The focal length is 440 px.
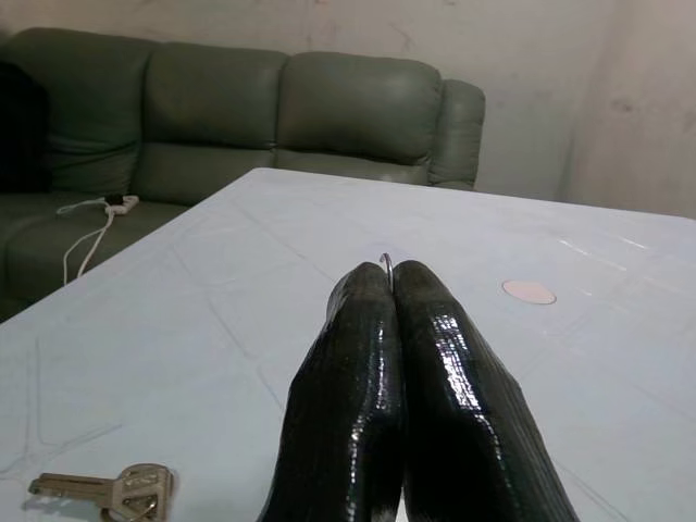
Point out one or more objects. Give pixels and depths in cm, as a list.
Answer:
- single key [109,491]: 17.4 cm

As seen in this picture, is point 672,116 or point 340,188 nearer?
point 340,188

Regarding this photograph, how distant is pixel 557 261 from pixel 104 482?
1.529ft

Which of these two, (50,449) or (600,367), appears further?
(600,367)

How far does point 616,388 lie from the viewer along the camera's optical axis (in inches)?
10.93

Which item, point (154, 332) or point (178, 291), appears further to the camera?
point (178, 291)

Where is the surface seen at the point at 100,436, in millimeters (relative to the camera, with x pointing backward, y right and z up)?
(-203, -115, -86)

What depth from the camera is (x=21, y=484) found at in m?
0.177

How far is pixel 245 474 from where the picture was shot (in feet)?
0.627

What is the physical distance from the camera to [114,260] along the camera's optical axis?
1.241 ft

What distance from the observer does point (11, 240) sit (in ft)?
3.548

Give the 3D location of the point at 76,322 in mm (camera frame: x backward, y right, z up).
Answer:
(-286, -178, -45)

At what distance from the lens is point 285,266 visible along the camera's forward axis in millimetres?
404

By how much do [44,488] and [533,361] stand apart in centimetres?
28.0

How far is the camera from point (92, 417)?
0.214 metres

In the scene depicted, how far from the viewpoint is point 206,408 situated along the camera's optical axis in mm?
227

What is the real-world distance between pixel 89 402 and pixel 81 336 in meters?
0.067

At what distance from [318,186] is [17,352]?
21.33 inches
